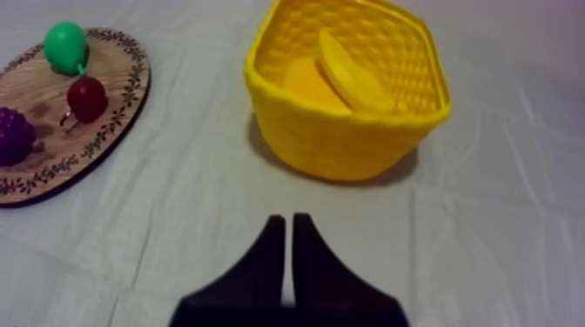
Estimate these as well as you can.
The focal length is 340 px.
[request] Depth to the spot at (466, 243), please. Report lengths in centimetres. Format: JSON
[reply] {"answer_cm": 30.9}
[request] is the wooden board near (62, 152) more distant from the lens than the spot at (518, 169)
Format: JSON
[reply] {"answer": false}
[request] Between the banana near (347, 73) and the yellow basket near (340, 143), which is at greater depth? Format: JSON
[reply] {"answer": "banana"}
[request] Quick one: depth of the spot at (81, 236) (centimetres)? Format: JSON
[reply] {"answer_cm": 25.7}
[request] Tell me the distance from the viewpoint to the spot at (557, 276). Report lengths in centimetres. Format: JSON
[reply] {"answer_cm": 29.4}
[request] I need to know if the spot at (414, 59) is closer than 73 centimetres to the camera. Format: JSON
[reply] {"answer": true}
